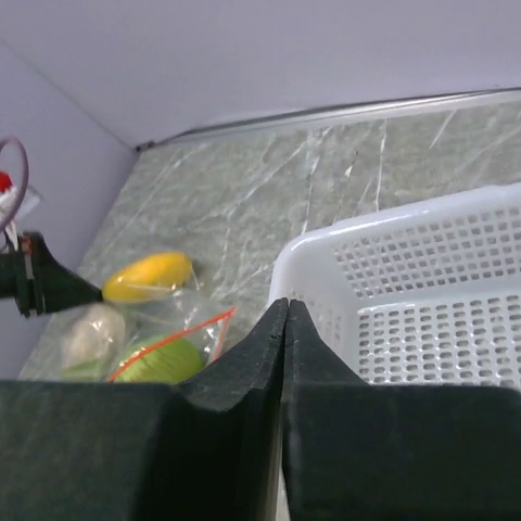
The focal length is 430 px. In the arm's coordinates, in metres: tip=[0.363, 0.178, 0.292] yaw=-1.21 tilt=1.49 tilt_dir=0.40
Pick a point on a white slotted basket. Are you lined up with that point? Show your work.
White slotted basket: at (469, 314)
Going straight down, the gripper lands at: (458, 448)
Error right in the image ~ 0.033 m
Error up in the image ~ 0.114 m
Image right, in the arm's axes = (cos(yaw), sin(yaw)) = (cos(-1.21), sin(-1.21)) = (0.353, -0.936)
Image up, in the arm's axes = (-sin(yaw), cos(yaw)) = (0.936, 0.353)
Move = error right * image right + error up * image up = 0.033 * (0.353, -0.936) + 0.114 * (0.936, 0.353) = (0.118, 0.009) m
Target = tip + move = (0.363, 0.178) + (0.118, 0.009) = (0.481, 0.187) m
Length of the move = sqrt(0.118**2 + 0.009**2) = 0.118 m
Lined up (within 0.02 m)? 0.118 >= 0.02, so no
